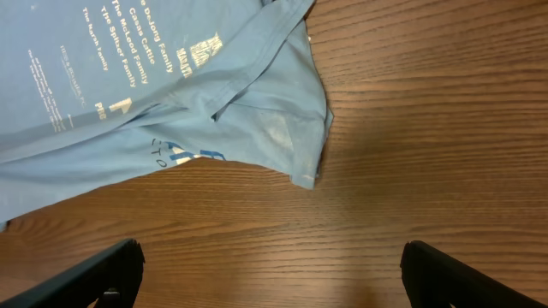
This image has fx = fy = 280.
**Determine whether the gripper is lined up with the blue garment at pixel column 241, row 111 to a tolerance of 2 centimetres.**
no

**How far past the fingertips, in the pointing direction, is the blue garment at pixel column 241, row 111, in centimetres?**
25.7 centimetres

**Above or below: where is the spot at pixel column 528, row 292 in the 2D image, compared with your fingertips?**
below

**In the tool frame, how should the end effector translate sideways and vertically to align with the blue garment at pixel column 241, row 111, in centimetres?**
left: 3.9 centimetres; down: 2.4 centimetres

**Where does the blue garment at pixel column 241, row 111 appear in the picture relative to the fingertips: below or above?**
above

